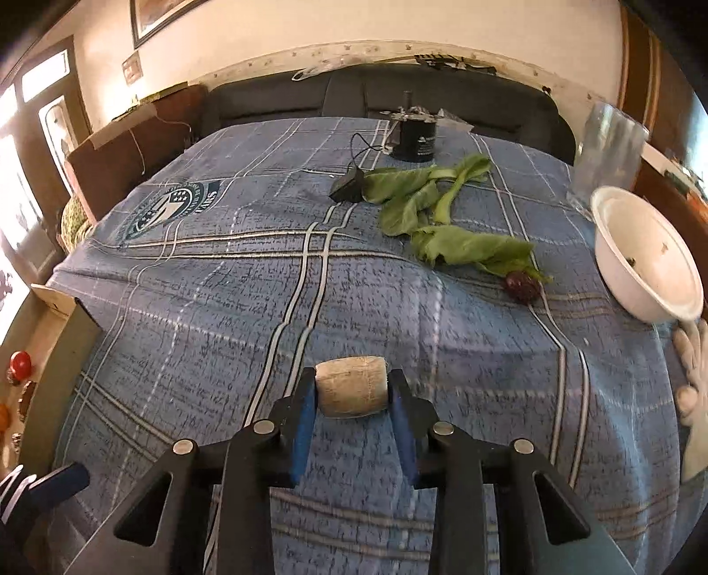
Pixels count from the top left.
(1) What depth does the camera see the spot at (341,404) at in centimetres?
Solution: around 10.8 centimetres
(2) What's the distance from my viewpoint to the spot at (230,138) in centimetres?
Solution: around 39.6 centimetres
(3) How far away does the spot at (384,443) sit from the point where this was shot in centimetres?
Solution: around 11.1 centimetres
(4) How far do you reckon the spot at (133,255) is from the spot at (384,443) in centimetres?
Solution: around 27.9 centimetres
